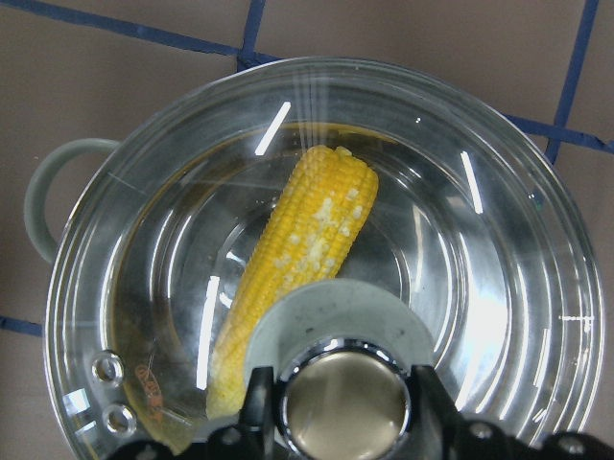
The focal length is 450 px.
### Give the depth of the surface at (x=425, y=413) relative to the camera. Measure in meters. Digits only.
0.135

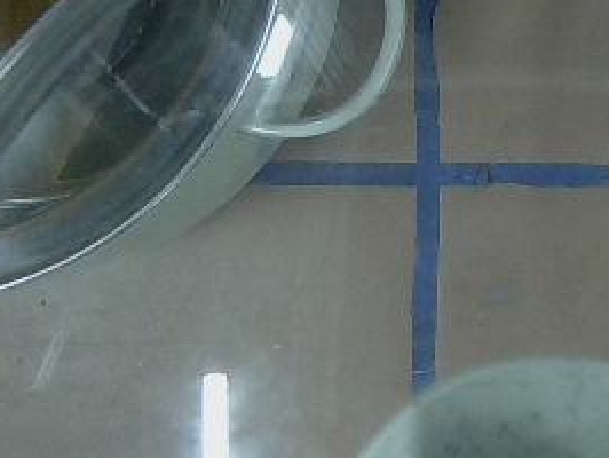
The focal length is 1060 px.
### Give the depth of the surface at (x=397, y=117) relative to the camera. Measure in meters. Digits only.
0.444

